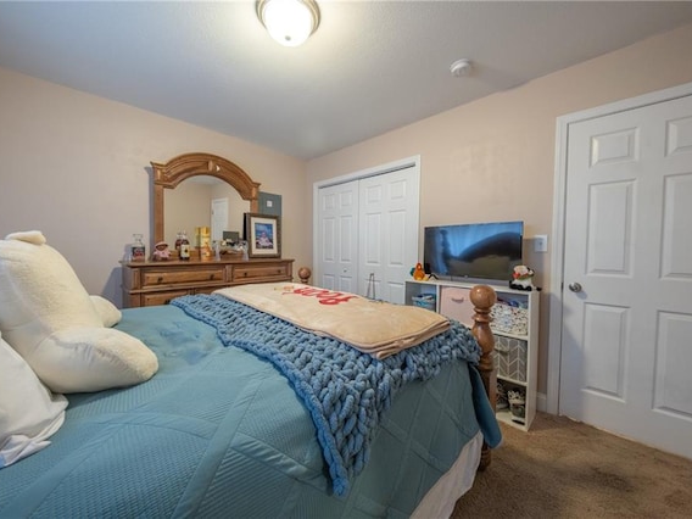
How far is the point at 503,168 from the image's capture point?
2.25 metres

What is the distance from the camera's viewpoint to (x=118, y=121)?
89.4 inches

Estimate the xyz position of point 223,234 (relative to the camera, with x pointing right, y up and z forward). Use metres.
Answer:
(-1.33, 0.27, 2.91)

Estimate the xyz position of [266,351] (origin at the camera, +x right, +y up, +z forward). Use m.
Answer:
(-0.25, -0.29, 0.85)

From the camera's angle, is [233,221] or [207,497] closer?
[207,497]

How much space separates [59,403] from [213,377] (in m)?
0.32

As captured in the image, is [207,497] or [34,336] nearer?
[207,497]

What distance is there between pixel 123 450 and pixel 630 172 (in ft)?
8.75

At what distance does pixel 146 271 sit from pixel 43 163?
1.08m

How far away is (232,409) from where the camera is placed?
1.99ft

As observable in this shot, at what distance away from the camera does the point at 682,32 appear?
164 centimetres

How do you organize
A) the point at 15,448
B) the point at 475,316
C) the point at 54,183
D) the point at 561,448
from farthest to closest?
the point at 54,183 → the point at 561,448 → the point at 475,316 → the point at 15,448

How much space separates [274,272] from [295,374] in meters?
2.39

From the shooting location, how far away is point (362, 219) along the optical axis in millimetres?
3303

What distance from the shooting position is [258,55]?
1736mm

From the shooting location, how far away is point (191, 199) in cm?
269

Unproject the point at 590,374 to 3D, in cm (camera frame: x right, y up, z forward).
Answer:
(162, -77, 194)

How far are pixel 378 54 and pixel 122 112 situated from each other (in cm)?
219

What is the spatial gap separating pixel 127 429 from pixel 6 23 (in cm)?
241

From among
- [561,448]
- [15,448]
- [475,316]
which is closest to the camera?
[15,448]

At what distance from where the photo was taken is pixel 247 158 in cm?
315

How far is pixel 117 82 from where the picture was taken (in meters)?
1.98
